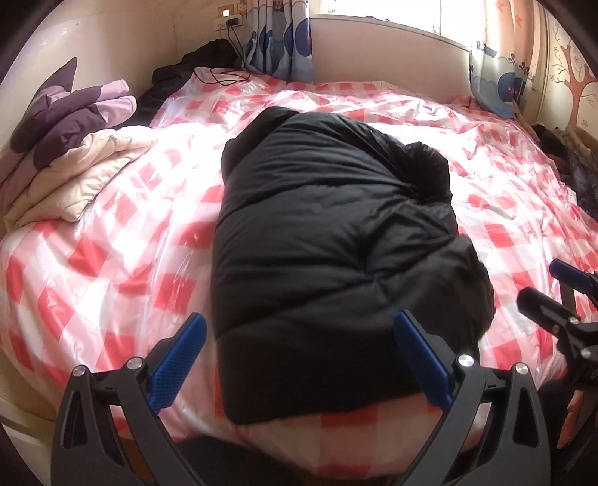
Work out how far the point at column 408, row 154 is from the camera's viewpoint.
0.221 metres
What distance separates the point at column 333, row 176 from the camera?
0.182 metres
Work out which of the point at column 271, row 92 and the point at column 350, row 443 is closer to the camera.
the point at column 350, row 443
Is the point at column 341, row 375 less than 0.06 metres away from where the picture was taken?
no
How far does the camera sit from the point at column 281, row 305?
0.128 metres
